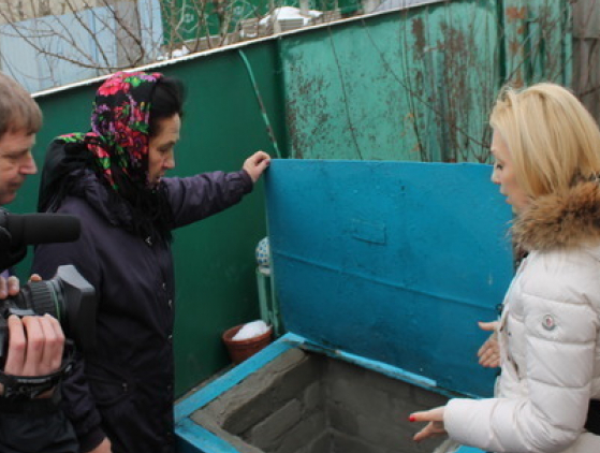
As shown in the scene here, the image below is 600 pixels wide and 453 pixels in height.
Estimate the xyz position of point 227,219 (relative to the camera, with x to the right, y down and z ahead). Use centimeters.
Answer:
(-37, -4, 326)

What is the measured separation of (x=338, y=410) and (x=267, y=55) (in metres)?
1.84

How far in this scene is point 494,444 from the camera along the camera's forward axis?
1583mm

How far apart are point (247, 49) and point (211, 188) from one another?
1.25 metres

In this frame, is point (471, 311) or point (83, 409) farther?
point (471, 311)

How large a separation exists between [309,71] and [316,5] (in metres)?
10.0

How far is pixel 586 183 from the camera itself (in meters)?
1.51

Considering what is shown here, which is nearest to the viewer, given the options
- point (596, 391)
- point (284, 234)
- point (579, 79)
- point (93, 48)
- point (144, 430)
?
point (596, 391)

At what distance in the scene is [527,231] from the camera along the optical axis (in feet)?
5.04

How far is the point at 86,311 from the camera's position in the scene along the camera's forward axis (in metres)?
1.28

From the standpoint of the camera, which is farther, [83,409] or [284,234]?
[284,234]

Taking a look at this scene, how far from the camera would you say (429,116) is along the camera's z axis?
4739mm

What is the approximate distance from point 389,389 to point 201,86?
161cm

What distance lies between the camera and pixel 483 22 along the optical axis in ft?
19.4

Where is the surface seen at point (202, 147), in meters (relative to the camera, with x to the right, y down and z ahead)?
(-0.47, -0.38, 3.07)

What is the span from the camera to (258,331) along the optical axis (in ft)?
10.7

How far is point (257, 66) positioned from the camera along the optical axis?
11.0 ft

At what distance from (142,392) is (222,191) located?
30.8 inches

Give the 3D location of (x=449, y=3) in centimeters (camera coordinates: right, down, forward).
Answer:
(119, -178, 513)

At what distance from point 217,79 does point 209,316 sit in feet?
3.88

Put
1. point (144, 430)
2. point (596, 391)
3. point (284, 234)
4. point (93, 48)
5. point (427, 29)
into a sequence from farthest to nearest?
point (93, 48) → point (427, 29) → point (284, 234) → point (144, 430) → point (596, 391)

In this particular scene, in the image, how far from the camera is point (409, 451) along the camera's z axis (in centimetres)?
270
